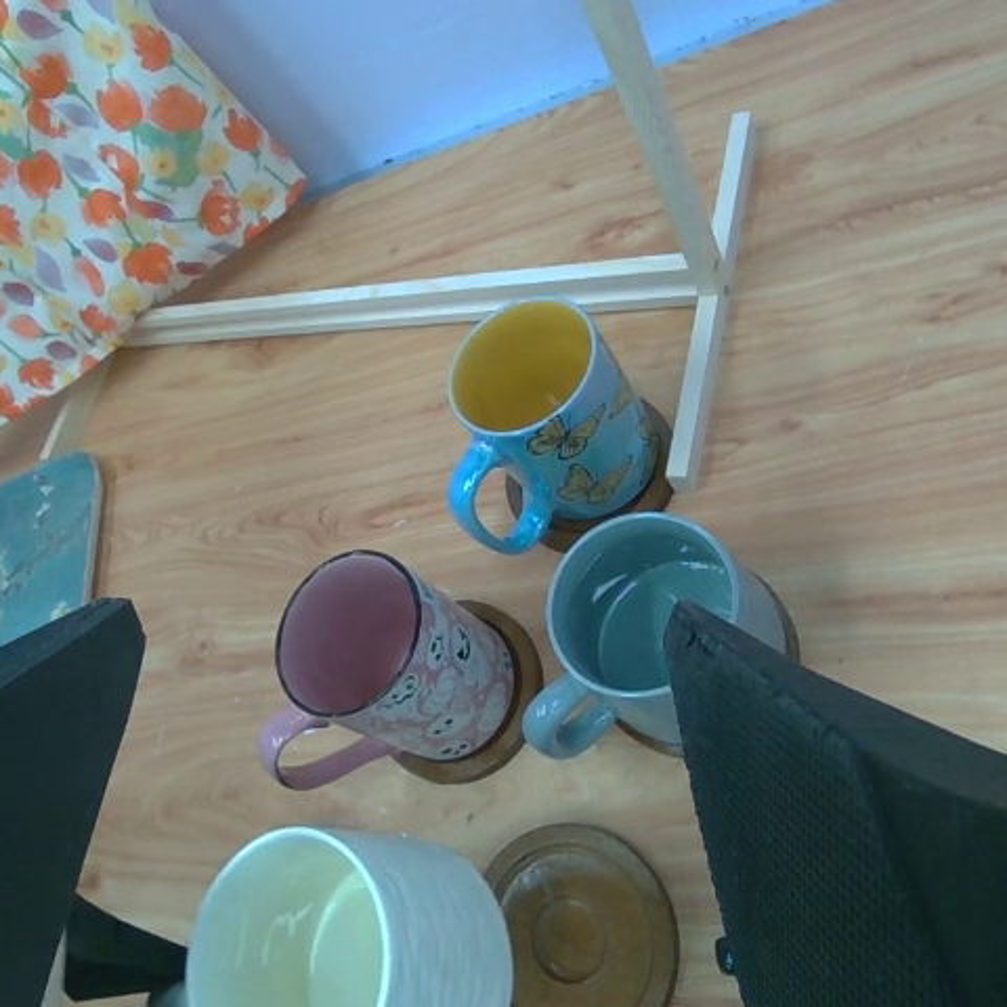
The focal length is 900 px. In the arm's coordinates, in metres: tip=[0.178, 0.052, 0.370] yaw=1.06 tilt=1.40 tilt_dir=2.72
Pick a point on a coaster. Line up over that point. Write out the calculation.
Coaster: pixel (575, 886)
Spot straight below the gripper: (779, 871)
Gap right in the picture ≈ -0.101 m
Gap up in the picture ≈ -0.002 m
Picture right, in the arm's axes = (cos(yaw), sin(yaw)) = (cos(1.06), sin(1.06)) = (0.489, 0.872)
Picture up, in the arm's axes = (-sin(yaw), cos(yaw)) = (-0.872, 0.489)
Move = gap right × picture right + gap up × picture up = -0.101 × (0.489, 0.872) + (-0.002) × (-0.872, 0.489) = (-0.048, -0.089) m
Goal = tip + move = (0.178, 0.052) + (-0.048, -0.089) = (0.130, -0.037) m
Length of the move = √((-0.048)² + (-0.089)²) = 0.101 m
Already lined up (within 0.02 m)? 0.101 ≥ 0.02, so no
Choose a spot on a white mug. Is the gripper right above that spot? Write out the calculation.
White mug: pixel (353, 917)
Spot straight below the gripper: (779, 871)
Gap right in the picture ≈ -0.144 m
Gap up in the picture ≈ -0.026 m
Picture right, in the arm's axes = (cos(yaw), sin(yaw)) = (cos(1.06), sin(1.06)) = (0.489, 0.872)
Picture up, in the arm's axes = (-sin(yaw), cos(yaw)) = (-0.872, 0.489)
Move = gap right × picture right + gap up × picture up = -0.144 × (0.489, 0.872) + (-0.026) × (-0.872, 0.489) = (-0.048, -0.138) m
Goal = tip + move = (0.178, 0.052) + (-0.048, -0.138) = (0.130, -0.086) m
Length of the move = √((-0.048)² + (-0.138)²) = 0.146 m
Lined up (within 0.02 m)? 0.146 ≥ 0.02, so no
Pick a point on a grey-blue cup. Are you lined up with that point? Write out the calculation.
Grey-blue cup: pixel (649, 561)
Spot straight below the gripper: (779, 871)
Gap right in the picture ≈ -0.033 m
Gap up in the picture ≈ 0.152 m
Picture right, in the arm's axes = (cos(yaw), sin(yaw)) = (cos(1.06), sin(1.06)) = (0.489, 0.872)
Picture up, in the arm's axes = (-sin(yaw), cos(yaw)) = (-0.872, 0.489)
Move = gap right × picture right + gap up × picture up = -0.033 × (0.489, 0.872) + 0.152 × (-0.872, 0.489) = (-0.149, 0.046) m
Goal = tip + move = (0.178, 0.052) + (-0.149, 0.046) = (0.029, 0.098) m
Length of the move = √((-0.149)² + 0.046²) = 0.156 m
Lined up (within 0.02 m)? 0.156 ≥ 0.02, so no
